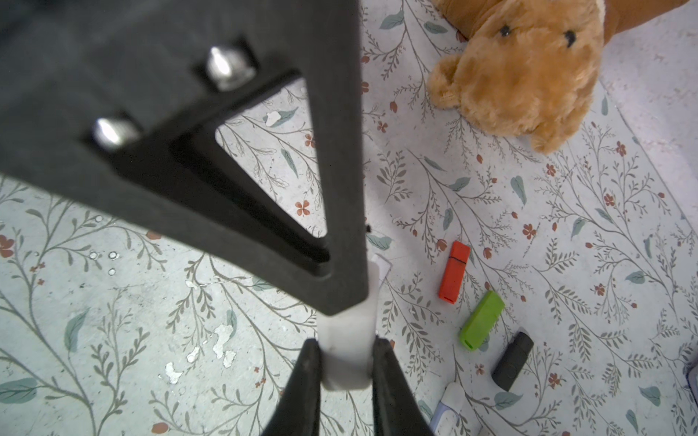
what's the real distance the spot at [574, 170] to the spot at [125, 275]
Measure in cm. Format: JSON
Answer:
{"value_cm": 48}
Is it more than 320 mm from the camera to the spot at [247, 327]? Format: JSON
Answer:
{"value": false}
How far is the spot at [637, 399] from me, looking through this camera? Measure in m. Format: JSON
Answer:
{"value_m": 0.27}
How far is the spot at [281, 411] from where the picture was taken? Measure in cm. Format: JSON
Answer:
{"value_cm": 6}
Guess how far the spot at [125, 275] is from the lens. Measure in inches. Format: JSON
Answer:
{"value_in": 7}
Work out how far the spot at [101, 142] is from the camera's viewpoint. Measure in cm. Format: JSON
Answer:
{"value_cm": 4}
